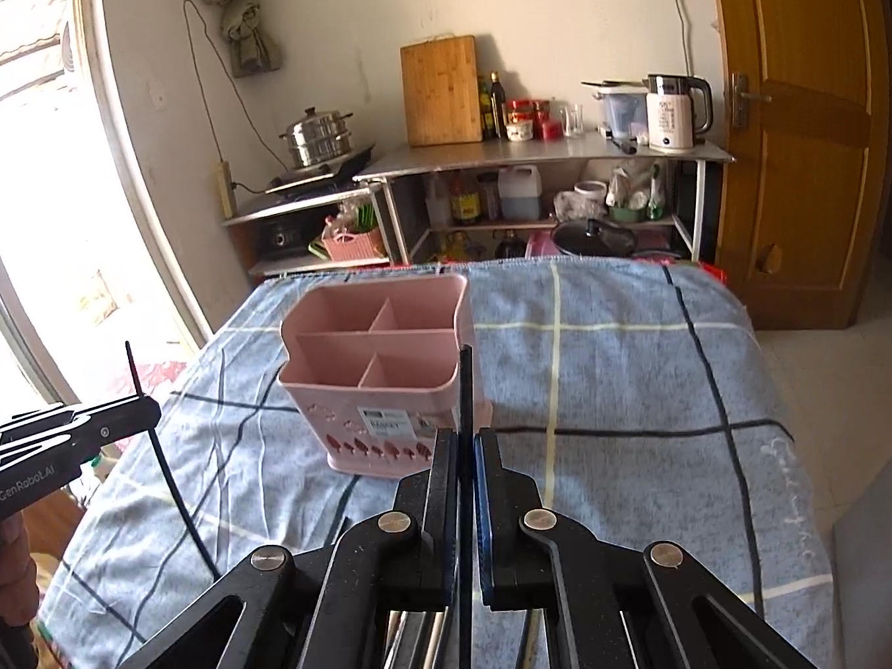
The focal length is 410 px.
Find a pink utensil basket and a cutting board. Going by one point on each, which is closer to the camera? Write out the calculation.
Pink utensil basket: at (370, 370), depth ≈ 30.1 cm
Cutting board: at (439, 72), depth ≈ 132.4 cm
Compare the depths: 30.1 < 132.4
Closer to the camera: pink utensil basket
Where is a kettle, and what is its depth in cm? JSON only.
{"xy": [670, 108], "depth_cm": 89.9}
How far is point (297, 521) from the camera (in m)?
0.309
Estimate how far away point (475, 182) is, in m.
1.510
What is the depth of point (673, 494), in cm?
26.7
